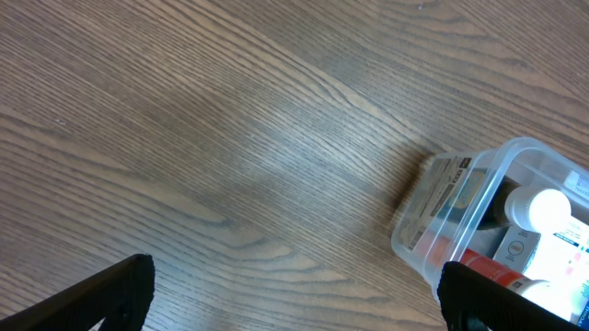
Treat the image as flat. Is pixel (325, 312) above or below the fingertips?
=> Below.
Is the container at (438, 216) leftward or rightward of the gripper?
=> Right.
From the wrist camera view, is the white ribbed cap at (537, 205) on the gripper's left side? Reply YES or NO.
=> NO.
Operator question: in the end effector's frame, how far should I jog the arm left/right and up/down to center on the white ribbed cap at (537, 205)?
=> 0.153 m right and 0.032 m down.
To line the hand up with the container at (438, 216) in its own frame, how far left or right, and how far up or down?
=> 0.111 m right and 0.064 m down.
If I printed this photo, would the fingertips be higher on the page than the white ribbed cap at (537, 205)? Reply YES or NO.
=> NO.
